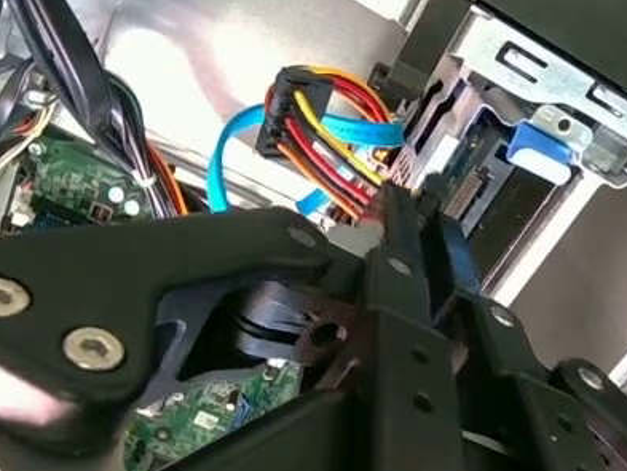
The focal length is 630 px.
The estimated depth of point (128,352) from the camera is 7 centimeters.
Out of point (587,131) and point (495,380), closest to the camera is point (495,380).
Between point (415,446) and point (616,238), the nearer to the camera turns out to be point (415,446).
The photo places point (230,289) at a depth of 10 centimeters.
Looking through the camera, point (244,206) is about 34 centimeters away.
The segment joining point (587,131) and point (230,289) has a length of 11 centimeters.
The distance from point (495,380) to point (415,446) is 3 centimeters.
